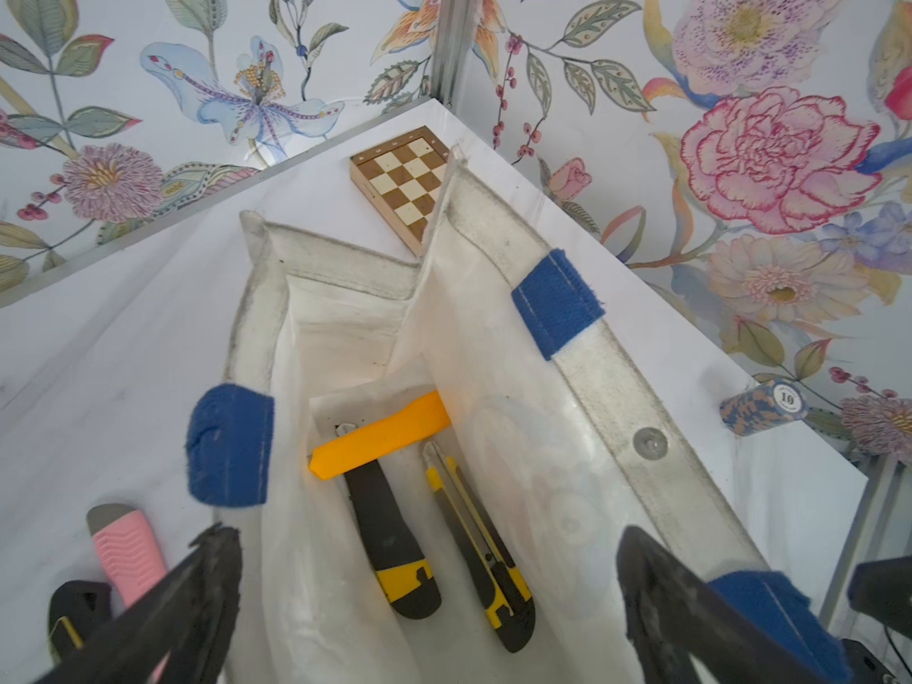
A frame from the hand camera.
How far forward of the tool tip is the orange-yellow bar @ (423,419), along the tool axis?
Roughly 0.215 metres.
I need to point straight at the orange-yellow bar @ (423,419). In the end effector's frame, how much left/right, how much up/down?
Left 0.007 metres, then down 0.134 metres.
